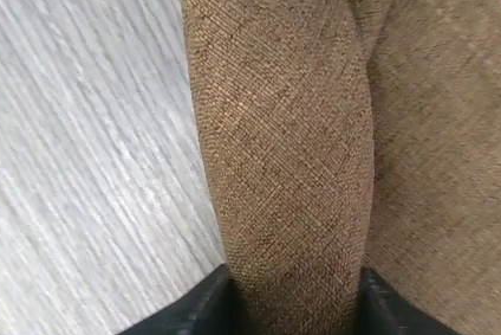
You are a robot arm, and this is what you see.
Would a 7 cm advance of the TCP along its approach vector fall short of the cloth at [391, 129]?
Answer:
nope
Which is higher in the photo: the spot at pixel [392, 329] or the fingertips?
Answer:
the fingertips
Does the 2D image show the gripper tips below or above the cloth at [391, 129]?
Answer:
below
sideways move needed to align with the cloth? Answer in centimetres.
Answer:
2.9 cm to the right
